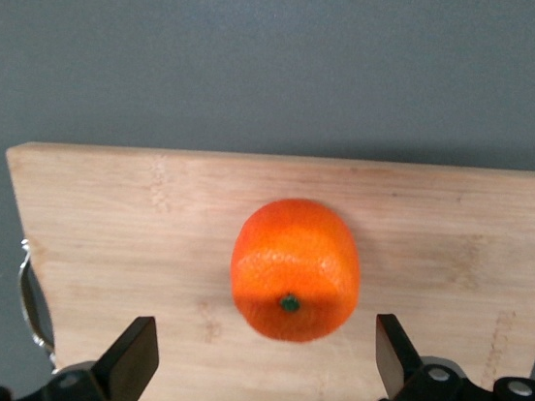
Which way should the wrist camera pan, left or right, to push the wooden cutting board at (132, 228) out of the image soonest?
right
Was the camera aimed too far left to have the wooden cutting board at (132, 228) centred?
no
